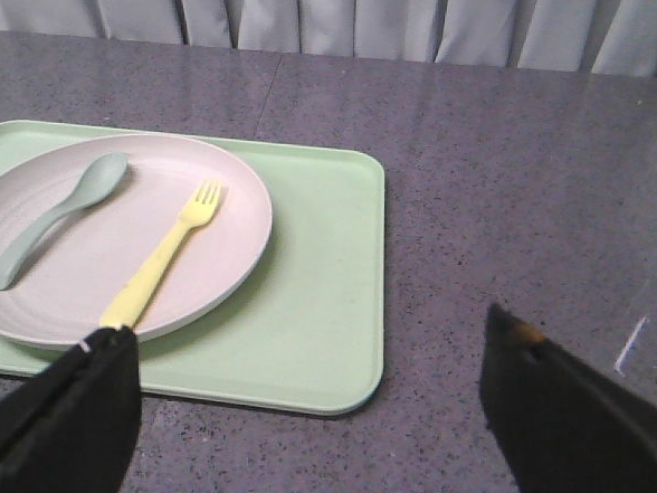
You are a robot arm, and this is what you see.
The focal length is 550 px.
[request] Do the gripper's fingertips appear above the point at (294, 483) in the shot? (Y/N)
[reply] Y.
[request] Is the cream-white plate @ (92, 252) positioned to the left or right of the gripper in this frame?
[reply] Should be left.
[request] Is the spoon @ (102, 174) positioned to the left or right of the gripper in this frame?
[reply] Should be left.
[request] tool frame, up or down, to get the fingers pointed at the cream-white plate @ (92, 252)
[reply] The gripper should go down.
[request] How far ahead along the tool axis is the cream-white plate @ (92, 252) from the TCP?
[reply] The cream-white plate @ (92, 252): 27.7 centimeters.
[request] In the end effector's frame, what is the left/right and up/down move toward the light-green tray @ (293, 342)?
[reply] Go 0.6 centimeters to the left and 13.1 centimeters down.
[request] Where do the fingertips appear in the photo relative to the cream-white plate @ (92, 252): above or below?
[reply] In the photo, the fingertips are below the cream-white plate @ (92, 252).
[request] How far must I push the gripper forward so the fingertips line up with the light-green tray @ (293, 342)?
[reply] 20.3 centimeters ahead.
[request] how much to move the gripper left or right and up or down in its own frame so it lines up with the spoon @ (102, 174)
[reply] The alignment correction needed for the spoon @ (102, 174) in gripper coordinates is 16.7 centimeters to the left and 6.2 centimeters down.
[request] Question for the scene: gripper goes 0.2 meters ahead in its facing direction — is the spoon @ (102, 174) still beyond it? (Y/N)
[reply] Y
